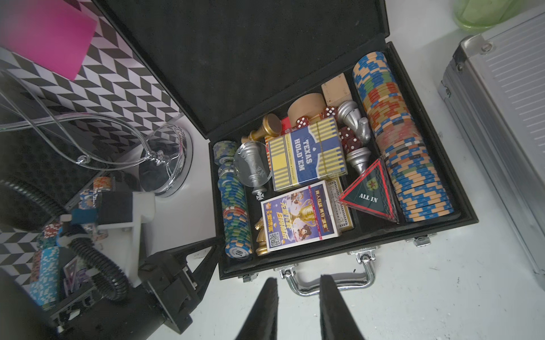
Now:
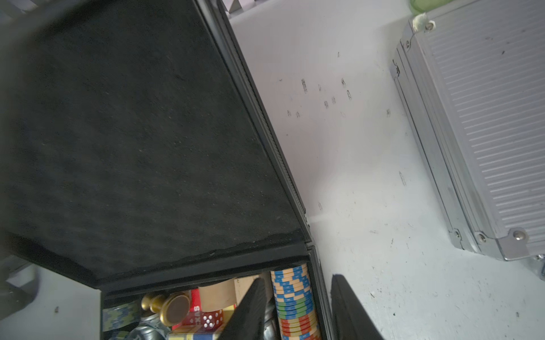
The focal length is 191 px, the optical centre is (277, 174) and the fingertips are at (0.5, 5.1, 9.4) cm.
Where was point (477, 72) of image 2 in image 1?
out of view
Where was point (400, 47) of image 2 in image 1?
[450, 69]
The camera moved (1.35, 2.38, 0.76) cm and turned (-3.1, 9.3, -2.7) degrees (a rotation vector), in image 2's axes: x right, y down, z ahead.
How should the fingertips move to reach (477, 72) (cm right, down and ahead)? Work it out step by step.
Same point in image 1: out of view, so can't triangulate
Depth by eye: about 14.9 cm
Right of the camera: about 15.7 cm
Down from the camera: about -7.5 cm
From the fingertips = (right, down, depth) - fingertips = (15.7, -7.5, 14.9) - (0.5, 5.1, 9.4) = (15.2, -12.6, 5.5) cm
Would the fingertips close on that exact spot? no
